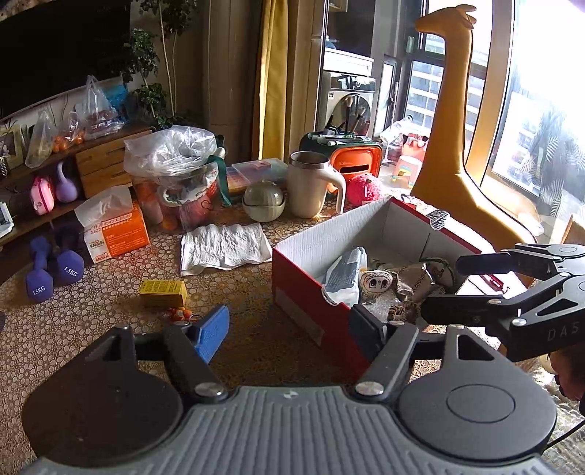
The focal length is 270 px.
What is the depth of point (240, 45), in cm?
135.3
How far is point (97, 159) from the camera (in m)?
1.232
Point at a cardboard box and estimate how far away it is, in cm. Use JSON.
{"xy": [110, 238], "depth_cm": 44.5}
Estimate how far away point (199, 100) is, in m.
1.640
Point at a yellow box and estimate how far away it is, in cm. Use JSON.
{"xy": [155, 292], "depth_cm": 37.7}
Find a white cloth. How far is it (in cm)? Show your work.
Pixel: (224, 248)
Opposite edges: (181, 253), (267, 239)
Apparent size = sqrt((267 - 181)^2 + (253 - 239)^2) = 87 px
True size: about 17.0 cm
Distance from the camera = focal length * true size / apparent size = 270 * 17.0 / 87 = 52.8 cm
